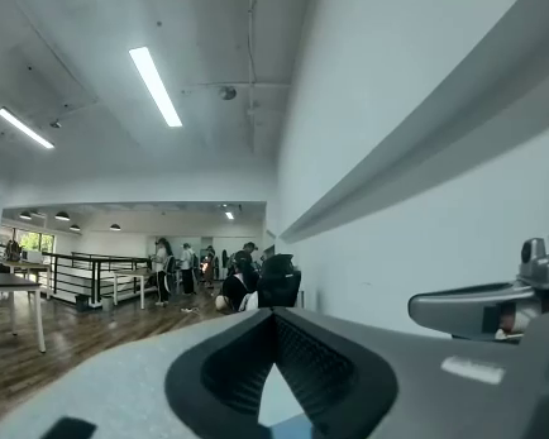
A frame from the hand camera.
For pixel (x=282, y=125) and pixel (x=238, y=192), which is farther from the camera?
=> Pixel (x=238, y=192)
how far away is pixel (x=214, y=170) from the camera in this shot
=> Approximately 327 centimetres
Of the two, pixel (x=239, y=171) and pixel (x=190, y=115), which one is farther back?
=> Pixel (x=239, y=171)
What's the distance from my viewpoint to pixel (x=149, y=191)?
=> Approximately 307 centimetres
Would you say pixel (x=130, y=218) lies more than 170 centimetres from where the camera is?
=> Yes
